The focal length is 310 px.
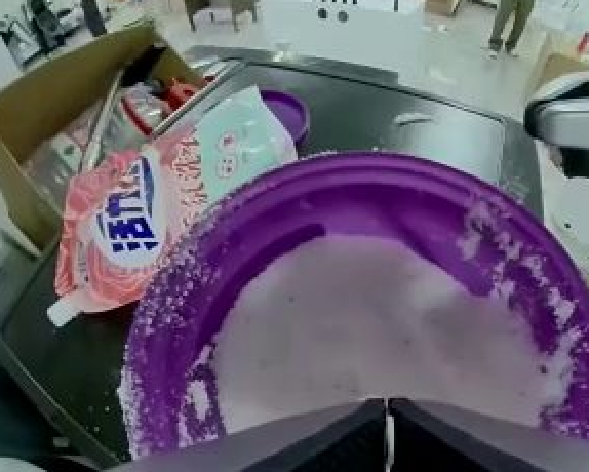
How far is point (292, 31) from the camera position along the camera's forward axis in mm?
2651

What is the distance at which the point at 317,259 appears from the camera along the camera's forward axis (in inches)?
6.57

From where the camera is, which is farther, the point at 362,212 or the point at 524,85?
the point at 524,85

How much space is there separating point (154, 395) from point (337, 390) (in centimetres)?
9.4

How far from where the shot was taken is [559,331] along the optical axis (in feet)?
0.290

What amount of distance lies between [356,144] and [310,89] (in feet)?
0.504

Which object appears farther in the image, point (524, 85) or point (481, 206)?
point (524, 85)

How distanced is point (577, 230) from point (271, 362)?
170.6cm

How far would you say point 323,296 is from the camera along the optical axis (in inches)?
6.55

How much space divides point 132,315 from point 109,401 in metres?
0.080

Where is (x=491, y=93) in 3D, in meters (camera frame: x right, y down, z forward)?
(1.579, -1.242, 2.109)

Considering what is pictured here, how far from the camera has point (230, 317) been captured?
0.154 m

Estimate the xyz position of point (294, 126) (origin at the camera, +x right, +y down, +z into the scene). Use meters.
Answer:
(-0.004, -0.147, 0.410)

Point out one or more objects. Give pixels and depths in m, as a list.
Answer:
- tub [167, 312]: 0.114 m

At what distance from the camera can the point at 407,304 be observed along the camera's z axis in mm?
159

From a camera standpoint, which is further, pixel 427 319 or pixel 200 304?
pixel 427 319

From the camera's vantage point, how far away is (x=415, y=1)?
85.78 inches

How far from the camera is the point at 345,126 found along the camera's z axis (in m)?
0.407
